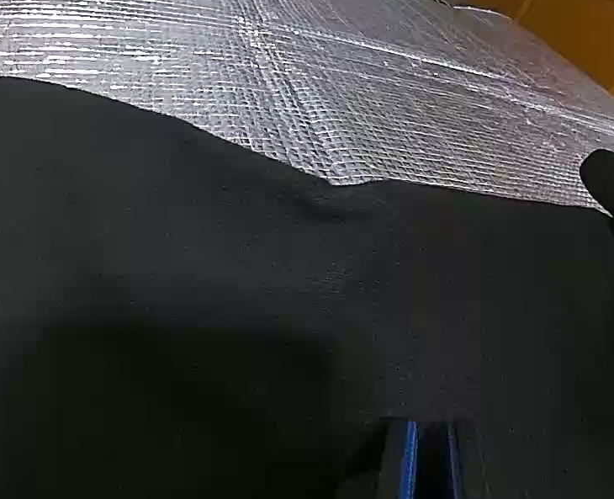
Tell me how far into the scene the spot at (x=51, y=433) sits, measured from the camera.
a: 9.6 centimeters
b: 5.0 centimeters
a
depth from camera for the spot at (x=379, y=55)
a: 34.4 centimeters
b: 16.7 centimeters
a
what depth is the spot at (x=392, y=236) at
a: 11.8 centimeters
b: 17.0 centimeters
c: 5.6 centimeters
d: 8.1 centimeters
b
